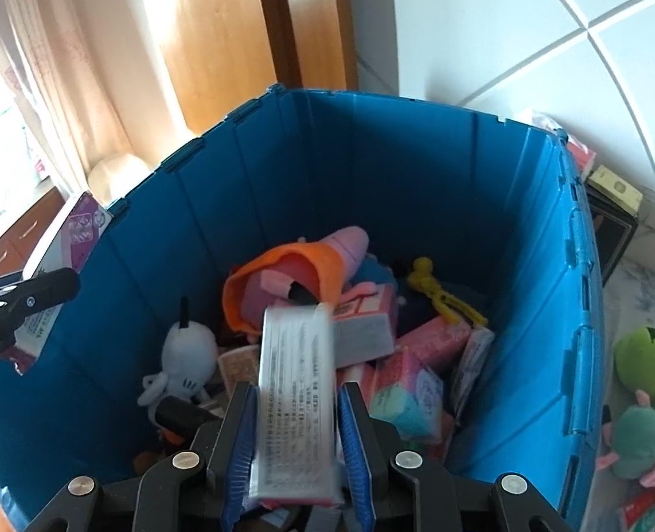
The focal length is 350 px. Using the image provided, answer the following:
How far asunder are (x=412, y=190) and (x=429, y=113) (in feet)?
0.26

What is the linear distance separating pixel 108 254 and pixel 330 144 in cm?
23.4

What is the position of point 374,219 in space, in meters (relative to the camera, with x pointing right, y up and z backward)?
(0.050, 0.050, -0.370)

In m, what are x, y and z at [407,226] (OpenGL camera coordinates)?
(0.084, 0.042, -0.359)

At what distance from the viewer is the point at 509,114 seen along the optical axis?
0.55 m

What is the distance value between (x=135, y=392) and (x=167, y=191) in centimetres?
15.2

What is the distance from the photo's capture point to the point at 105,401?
197mm

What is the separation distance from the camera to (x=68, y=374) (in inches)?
6.73

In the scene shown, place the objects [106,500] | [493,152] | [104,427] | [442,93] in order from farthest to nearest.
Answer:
[442,93] > [493,152] > [104,427] > [106,500]

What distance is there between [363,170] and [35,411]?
0.35m

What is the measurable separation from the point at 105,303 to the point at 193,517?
0.19 m

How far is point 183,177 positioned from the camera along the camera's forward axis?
0.783ft

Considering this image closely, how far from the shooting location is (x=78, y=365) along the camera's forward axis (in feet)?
0.59

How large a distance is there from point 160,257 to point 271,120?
16.4 centimetres

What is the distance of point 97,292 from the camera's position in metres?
0.19

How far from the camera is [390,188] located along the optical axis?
34.4 centimetres

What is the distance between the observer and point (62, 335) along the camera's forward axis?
0.548ft

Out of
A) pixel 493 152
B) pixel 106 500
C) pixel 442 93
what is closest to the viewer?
pixel 106 500

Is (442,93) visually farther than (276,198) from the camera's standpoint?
Yes

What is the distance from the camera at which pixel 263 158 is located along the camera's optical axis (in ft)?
1.02

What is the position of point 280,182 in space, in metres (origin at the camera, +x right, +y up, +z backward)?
(-0.046, 0.083, -0.337)

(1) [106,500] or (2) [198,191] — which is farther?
(2) [198,191]

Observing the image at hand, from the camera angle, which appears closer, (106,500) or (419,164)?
(106,500)
